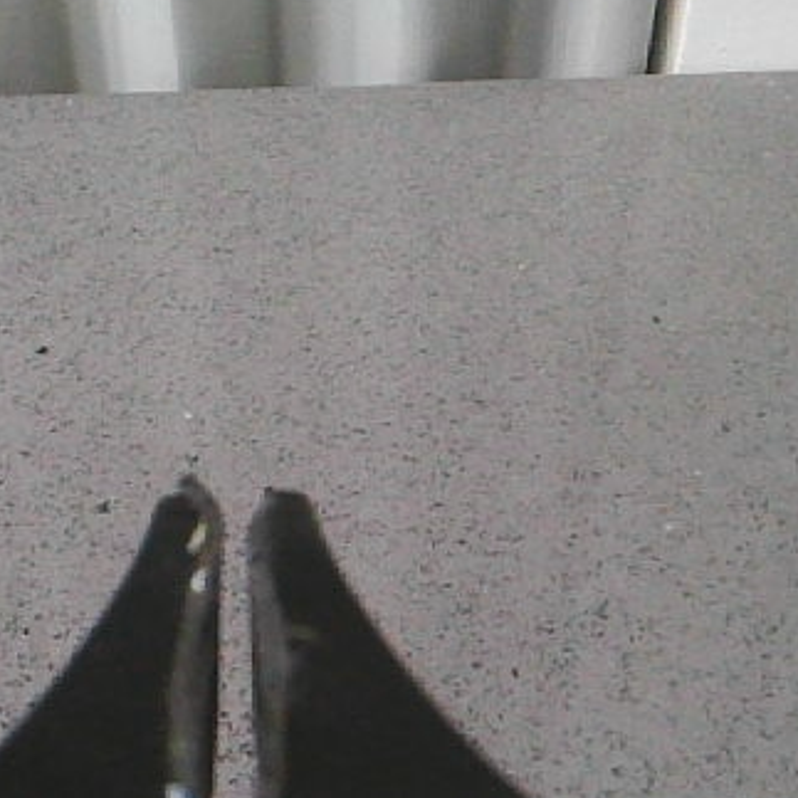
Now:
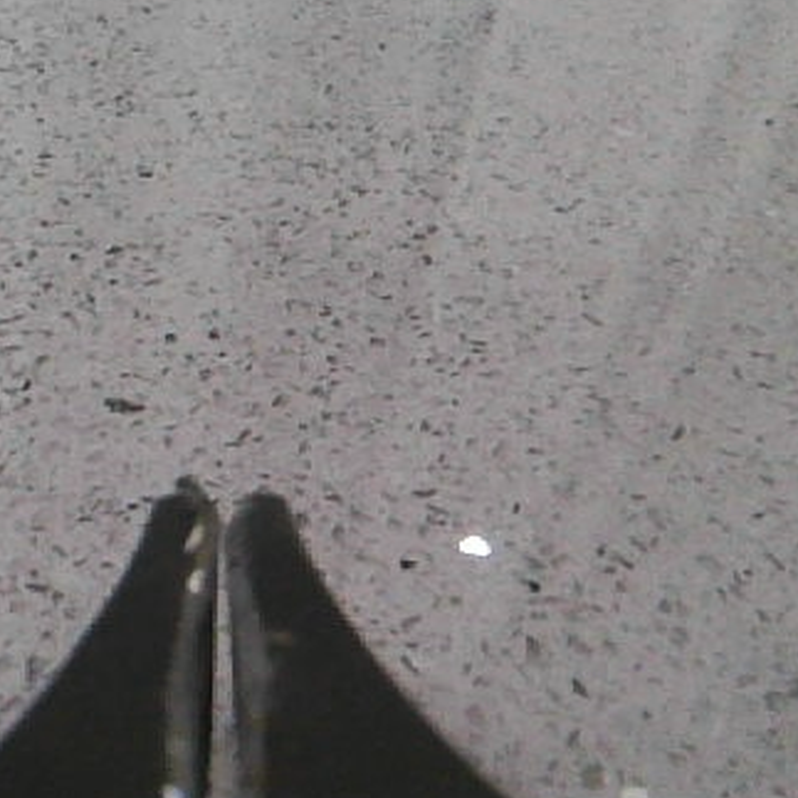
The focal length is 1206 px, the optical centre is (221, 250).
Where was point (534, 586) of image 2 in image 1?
out of view
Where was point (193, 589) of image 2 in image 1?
on the gripper
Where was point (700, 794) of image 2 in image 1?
out of view
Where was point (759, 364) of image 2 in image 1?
out of view
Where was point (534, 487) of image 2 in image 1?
out of view
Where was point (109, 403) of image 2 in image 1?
out of view
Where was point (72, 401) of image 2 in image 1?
out of view
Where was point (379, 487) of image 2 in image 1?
out of view
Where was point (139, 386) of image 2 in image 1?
out of view
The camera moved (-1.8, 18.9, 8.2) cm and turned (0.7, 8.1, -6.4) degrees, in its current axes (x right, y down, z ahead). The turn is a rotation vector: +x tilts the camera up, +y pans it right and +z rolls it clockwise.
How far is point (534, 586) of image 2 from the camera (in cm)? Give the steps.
Same point in image 1: out of view, so can't triangulate
Depth ≈ 17.0 cm
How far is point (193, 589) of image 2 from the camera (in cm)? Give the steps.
Same point in image 1: it moves with the camera, so can't triangulate
Depth ≈ 9.6 cm
